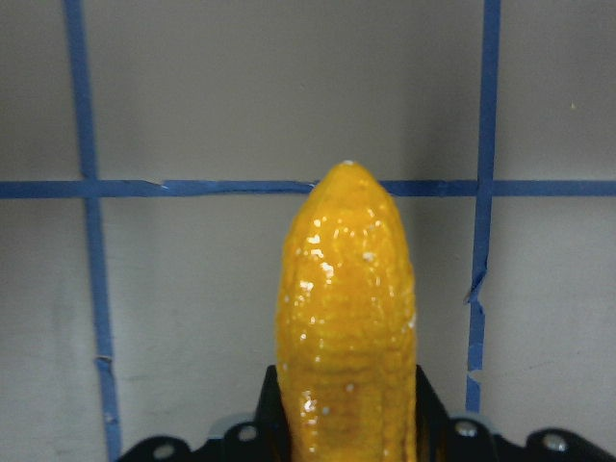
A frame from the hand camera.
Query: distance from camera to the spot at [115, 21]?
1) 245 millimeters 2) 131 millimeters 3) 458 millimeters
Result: 1) 245 millimeters
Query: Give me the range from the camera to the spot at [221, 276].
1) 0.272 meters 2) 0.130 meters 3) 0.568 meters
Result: 1) 0.272 meters
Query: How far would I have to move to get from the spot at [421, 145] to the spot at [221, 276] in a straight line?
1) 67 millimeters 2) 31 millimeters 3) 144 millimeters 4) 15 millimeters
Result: 3) 144 millimeters
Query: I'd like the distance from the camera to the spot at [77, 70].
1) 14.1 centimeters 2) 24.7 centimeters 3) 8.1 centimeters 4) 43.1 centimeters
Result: 2) 24.7 centimeters
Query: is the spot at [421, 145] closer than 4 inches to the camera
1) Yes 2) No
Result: 2) No
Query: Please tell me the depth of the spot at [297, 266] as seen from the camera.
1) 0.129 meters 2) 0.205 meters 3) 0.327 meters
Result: 1) 0.129 meters
